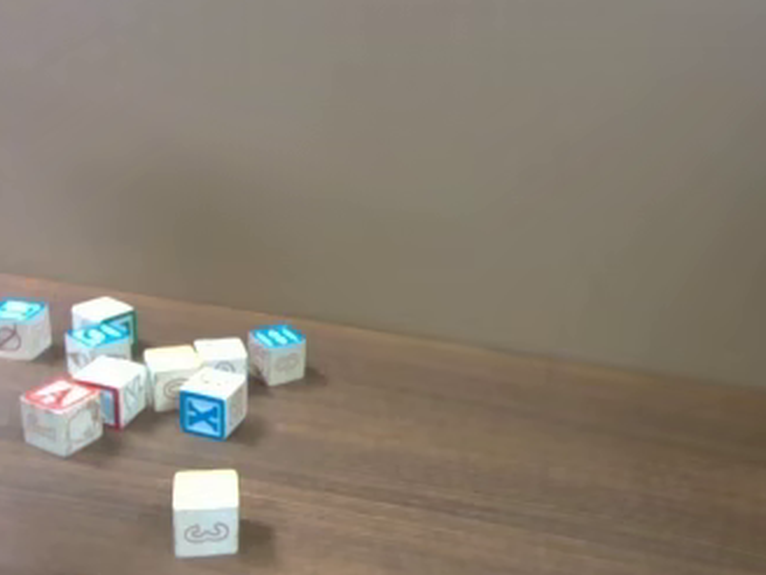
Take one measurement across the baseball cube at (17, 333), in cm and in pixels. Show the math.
True span ≈ 4.0 cm
Edge pixels: (17, 300), (17, 358)
Apparent span = 358 - 300 = 58 px
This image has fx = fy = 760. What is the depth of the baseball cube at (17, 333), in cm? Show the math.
Distance = focal length × true span / apparent span = 760 × 4.0 / 58 = 52.4 cm
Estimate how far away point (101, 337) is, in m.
0.498
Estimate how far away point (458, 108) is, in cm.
56.7
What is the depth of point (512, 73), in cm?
55.4
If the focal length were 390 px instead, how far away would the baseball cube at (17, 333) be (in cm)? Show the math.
Distance = focal length × true span / apparent span = 390 × 4.0 / 58 = 26.9 cm
